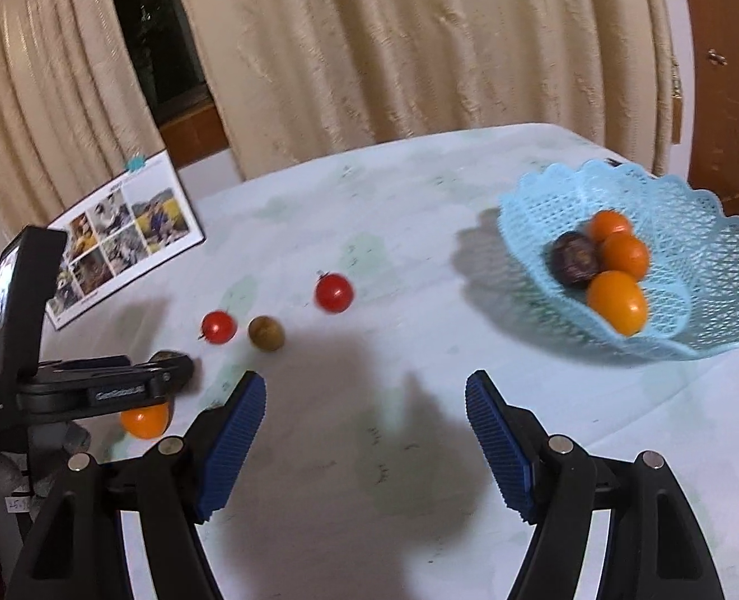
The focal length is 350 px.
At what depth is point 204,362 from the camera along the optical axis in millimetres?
245

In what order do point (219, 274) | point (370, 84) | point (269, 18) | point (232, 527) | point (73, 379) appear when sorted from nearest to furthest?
point (73, 379) → point (232, 527) → point (219, 274) → point (269, 18) → point (370, 84)

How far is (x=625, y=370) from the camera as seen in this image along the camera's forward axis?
0.513 feet

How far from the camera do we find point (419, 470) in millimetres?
152

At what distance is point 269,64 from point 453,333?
651 millimetres

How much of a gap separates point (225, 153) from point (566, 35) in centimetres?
87.0

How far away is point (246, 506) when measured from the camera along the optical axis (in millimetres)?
153

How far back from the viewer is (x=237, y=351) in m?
0.247

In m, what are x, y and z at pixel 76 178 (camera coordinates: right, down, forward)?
(-0.660, -0.269, 0.530)

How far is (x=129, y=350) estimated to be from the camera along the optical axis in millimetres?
280

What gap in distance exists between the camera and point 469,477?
142 millimetres

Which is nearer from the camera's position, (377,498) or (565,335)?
(377,498)

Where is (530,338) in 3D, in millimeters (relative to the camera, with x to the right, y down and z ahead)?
(98, 24, 194)

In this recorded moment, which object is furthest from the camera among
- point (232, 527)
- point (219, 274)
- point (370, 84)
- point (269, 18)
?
point (370, 84)

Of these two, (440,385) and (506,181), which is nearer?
(440,385)

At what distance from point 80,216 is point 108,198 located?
0.053 meters

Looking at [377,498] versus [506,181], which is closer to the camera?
[377,498]

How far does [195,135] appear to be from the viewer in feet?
2.175

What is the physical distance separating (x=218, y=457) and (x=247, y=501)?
0.111 meters

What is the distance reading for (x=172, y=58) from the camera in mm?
664

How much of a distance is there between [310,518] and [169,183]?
1.406 ft

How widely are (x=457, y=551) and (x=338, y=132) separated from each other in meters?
0.653

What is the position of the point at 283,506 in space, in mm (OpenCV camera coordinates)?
(-44, 107, 151)
